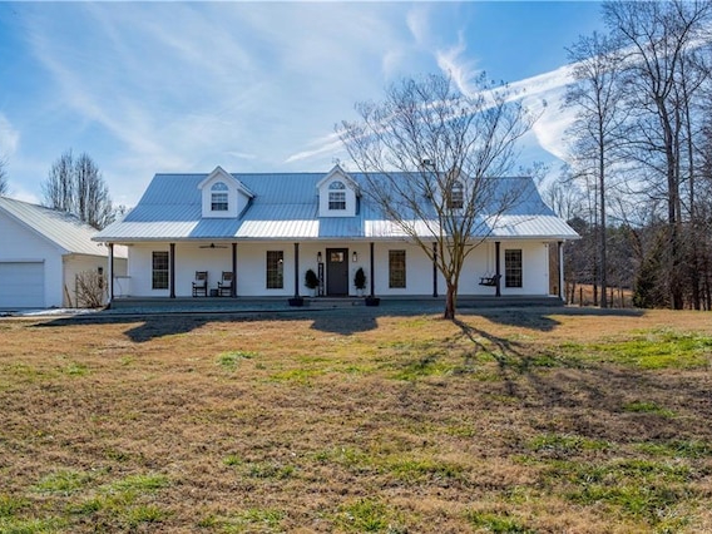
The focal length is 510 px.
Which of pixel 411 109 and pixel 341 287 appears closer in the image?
pixel 411 109

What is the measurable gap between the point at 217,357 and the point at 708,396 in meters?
7.04

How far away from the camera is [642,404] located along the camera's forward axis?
5.76 m

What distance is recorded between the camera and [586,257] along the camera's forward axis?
33444 millimetres

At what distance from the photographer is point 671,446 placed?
4608 millimetres

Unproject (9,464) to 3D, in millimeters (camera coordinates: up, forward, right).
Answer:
(-1733, 4439, -3043)

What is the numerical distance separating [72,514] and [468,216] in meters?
11.7

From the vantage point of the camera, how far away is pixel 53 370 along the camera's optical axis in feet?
25.2

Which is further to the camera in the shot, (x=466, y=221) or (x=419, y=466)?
(x=466, y=221)

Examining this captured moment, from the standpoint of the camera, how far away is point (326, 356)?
8.90 m

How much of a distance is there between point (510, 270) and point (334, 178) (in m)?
7.94

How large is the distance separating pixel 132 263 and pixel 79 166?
27065 mm

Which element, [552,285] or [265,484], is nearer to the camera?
[265,484]

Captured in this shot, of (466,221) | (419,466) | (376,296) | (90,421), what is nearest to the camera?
(419,466)

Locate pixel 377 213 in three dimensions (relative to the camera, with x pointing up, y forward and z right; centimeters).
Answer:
(218, 2111, 89)

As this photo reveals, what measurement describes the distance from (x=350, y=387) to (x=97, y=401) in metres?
3.09

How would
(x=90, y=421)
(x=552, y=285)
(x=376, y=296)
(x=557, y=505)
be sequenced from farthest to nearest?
(x=552, y=285)
(x=376, y=296)
(x=90, y=421)
(x=557, y=505)

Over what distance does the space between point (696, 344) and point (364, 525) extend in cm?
777

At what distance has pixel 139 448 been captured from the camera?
4.72 meters

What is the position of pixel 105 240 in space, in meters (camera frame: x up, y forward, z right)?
(0.99, 18.73, -9.22)

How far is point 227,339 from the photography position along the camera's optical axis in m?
11.2

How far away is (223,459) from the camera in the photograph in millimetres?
4470

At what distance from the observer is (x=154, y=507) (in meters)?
3.62
